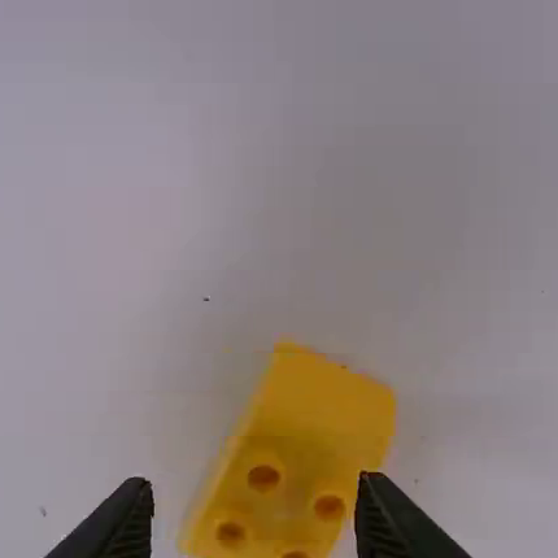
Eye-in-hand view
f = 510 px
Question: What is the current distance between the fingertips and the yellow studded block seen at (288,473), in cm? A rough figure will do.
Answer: About 2 cm

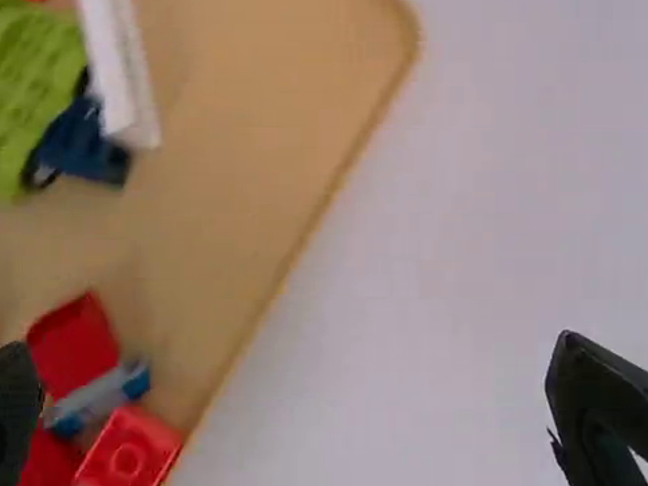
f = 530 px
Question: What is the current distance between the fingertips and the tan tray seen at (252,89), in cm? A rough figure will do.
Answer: About 21 cm

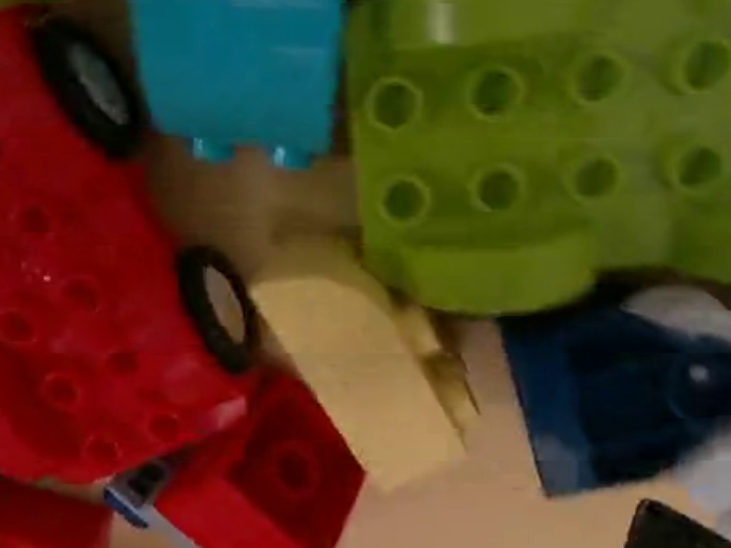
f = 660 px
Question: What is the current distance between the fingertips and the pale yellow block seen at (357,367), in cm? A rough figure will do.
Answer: About 3 cm

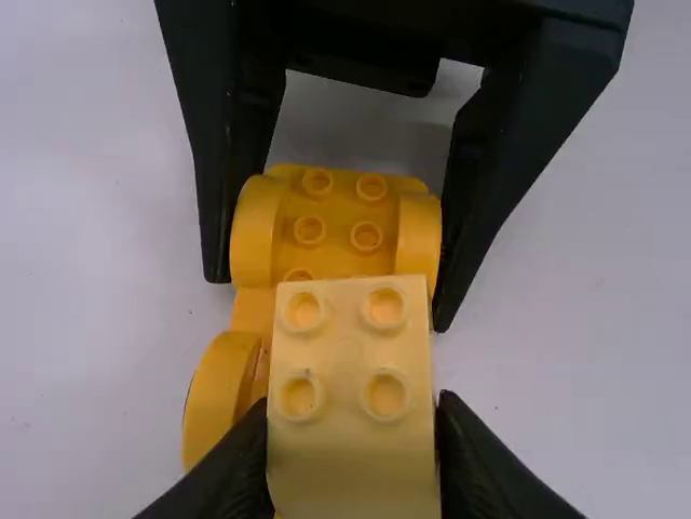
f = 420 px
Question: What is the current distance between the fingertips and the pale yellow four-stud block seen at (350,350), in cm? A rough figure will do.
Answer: About 2 cm

